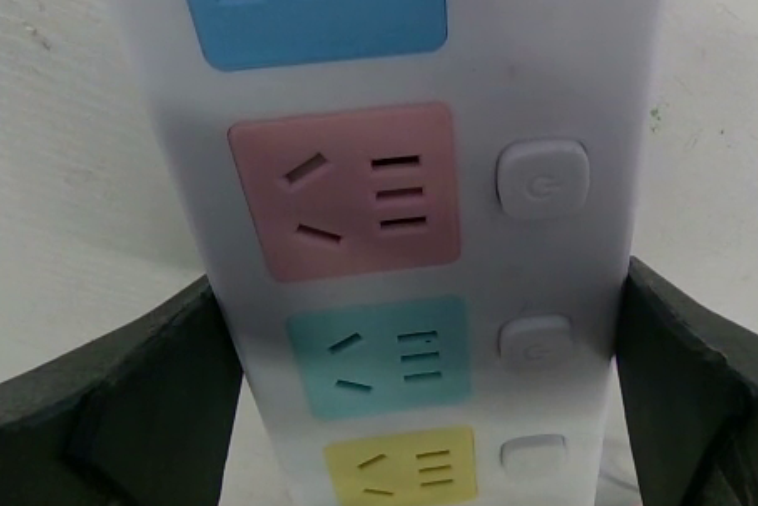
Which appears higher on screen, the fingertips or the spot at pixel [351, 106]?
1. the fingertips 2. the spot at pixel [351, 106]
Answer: 2. the spot at pixel [351, 106]
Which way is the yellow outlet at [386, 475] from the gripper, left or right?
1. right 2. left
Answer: 2. left
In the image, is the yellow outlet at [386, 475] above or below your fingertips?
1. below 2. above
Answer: 1. below
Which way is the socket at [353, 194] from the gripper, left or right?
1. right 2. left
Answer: 2. left
